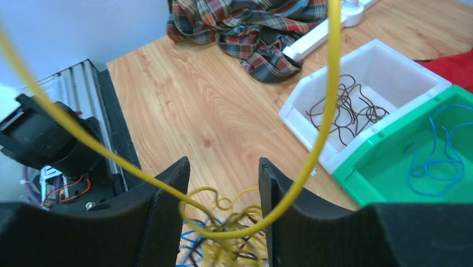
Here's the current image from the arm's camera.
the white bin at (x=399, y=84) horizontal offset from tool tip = right 24.9 cm
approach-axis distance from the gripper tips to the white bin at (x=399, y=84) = 20.0 cm
